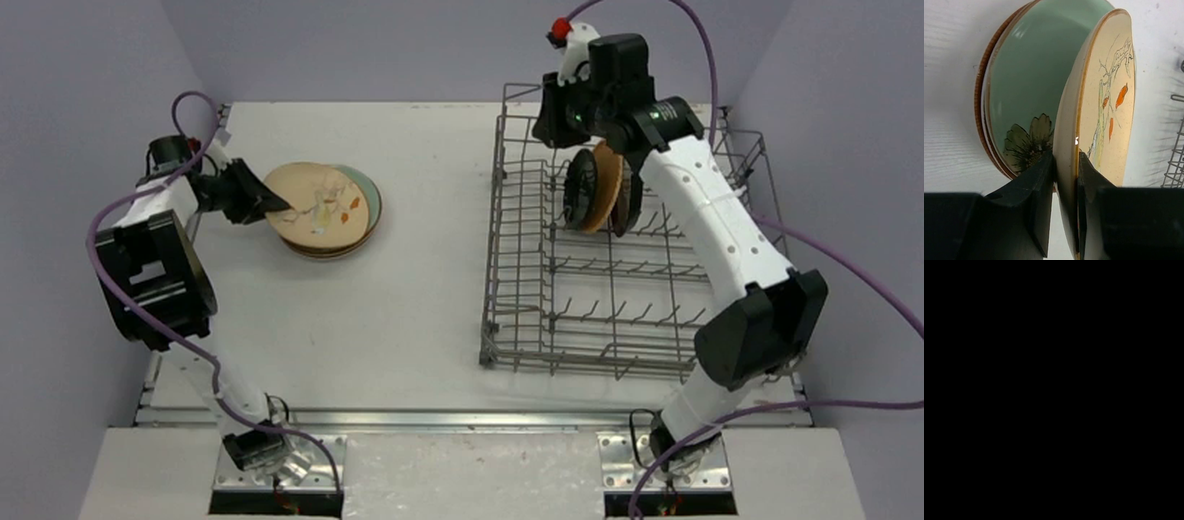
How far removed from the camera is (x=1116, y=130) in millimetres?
236

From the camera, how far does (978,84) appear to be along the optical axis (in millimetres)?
165

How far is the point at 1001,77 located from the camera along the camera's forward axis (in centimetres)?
16.5

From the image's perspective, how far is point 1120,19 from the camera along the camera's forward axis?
172 mm

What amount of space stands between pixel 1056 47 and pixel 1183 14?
34.6cm

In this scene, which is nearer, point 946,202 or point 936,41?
point 946,202

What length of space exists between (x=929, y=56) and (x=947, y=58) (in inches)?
0.48

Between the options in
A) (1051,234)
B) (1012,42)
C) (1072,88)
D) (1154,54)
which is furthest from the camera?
(1154,54)

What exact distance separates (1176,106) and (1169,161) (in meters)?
0.14

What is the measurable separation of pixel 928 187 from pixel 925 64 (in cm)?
10.7

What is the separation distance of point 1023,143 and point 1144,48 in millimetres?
267

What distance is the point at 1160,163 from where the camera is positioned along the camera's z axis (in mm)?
494

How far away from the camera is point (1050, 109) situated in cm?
20.6

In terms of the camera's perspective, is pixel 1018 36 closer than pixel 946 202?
No

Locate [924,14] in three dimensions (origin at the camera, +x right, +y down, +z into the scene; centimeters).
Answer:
(-9.5, -8.5, 16.7)

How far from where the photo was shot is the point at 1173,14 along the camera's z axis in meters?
0.36

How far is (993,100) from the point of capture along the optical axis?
6.52 inches

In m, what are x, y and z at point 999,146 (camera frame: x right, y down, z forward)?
(-0.044, 0.013, 0.179)

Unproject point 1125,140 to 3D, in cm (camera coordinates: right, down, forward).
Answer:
(8.7, 1.3, 25.4)

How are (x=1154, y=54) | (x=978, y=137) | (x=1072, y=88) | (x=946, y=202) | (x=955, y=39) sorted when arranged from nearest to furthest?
1. (x=946, y=202)
2. (x=1072, y=88)
3. (x=955, y=39)
4. (x=978, y=137)
5. (x=1154, y=54)

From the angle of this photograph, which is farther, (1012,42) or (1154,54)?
(1154,54)

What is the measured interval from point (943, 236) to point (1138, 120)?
0.39 m

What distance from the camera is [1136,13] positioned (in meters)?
0.30
